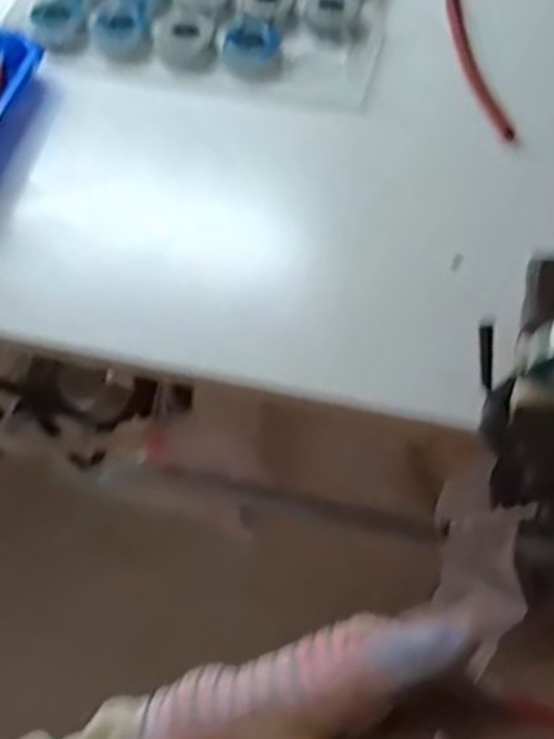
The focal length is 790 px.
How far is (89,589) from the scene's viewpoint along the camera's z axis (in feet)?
4.131

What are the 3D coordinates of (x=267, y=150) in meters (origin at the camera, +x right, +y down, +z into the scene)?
(-0.006, -0.168, 0.657)

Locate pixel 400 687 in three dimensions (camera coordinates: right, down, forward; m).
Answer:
(0.056, 0.144, 0.341)

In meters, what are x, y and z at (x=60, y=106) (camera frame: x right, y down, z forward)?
(-0.168, -0.202, 0.676)

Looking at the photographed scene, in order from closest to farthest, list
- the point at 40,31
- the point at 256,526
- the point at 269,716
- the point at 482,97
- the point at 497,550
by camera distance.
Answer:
the point at 269,716
the point at 482,97
the point at 40,31
the point at 497,550
the point at 256,526

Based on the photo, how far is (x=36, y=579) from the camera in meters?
1.261

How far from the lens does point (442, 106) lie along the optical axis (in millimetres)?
630

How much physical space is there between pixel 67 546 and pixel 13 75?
80.2 centimetres

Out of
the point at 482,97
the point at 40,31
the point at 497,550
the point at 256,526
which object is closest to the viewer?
the point at 482,97

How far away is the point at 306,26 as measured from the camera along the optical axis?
69.4 centimetres

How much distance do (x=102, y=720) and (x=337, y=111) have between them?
0.488m

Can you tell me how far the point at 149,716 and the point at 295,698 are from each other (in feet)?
0.224

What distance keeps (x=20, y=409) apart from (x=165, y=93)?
1.604 feet

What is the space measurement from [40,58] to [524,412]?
1.579ft

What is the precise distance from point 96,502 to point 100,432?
281 mm

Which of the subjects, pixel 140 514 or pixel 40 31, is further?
pixel 140 514

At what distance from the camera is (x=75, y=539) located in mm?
1266

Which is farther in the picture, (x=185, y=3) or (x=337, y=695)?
(x=185, y=3)

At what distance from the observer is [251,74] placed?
674 millimetres

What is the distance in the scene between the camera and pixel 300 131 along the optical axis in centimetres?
65.6

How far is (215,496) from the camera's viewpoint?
4.072ft

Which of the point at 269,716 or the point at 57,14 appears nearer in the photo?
the point at 269,716

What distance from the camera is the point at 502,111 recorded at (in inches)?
24.27
